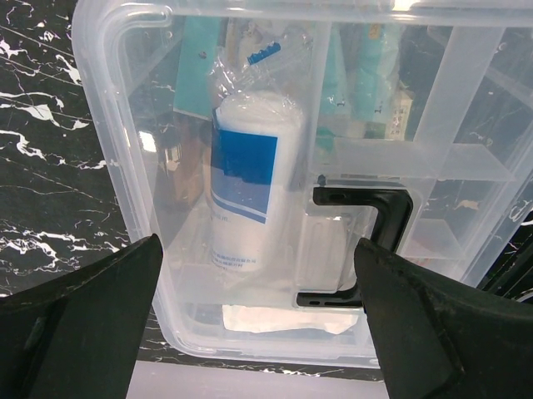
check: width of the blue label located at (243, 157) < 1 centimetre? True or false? False
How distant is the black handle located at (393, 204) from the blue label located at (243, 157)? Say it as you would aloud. Six centimetres
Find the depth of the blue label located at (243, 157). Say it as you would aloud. Twelve centimetres
